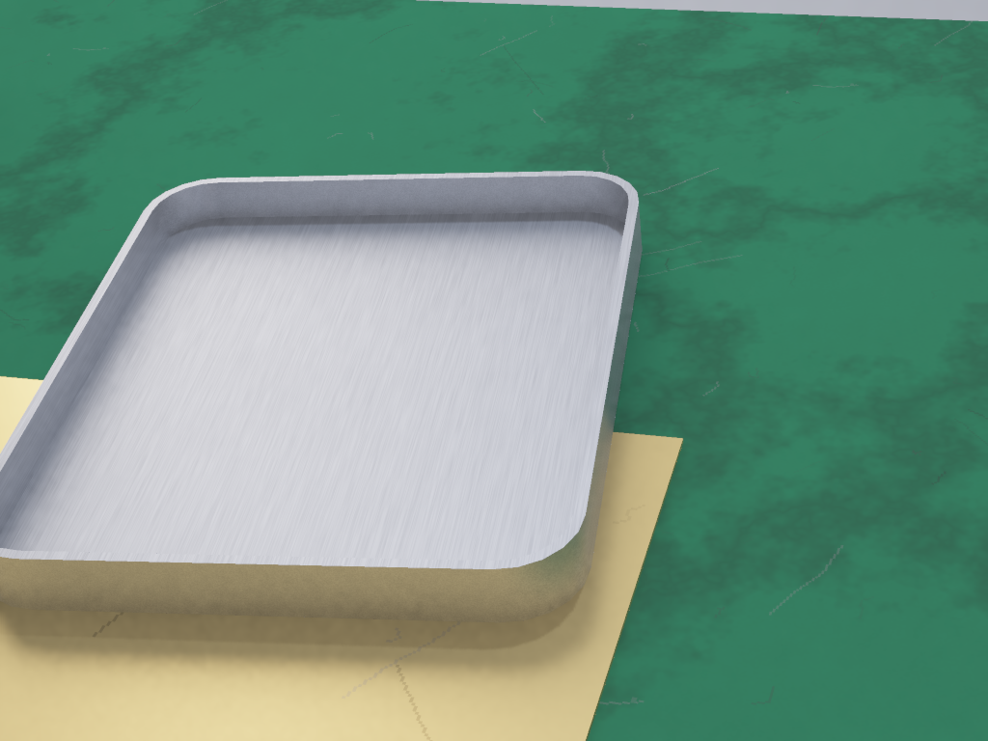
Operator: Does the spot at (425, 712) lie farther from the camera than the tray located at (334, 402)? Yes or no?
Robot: no
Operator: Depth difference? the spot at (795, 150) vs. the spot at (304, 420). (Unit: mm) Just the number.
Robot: 81
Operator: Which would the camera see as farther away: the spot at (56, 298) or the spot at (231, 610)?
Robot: spot at (56, 298)
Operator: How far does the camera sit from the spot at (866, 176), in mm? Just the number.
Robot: 464
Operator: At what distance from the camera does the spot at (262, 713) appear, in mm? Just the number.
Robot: 330
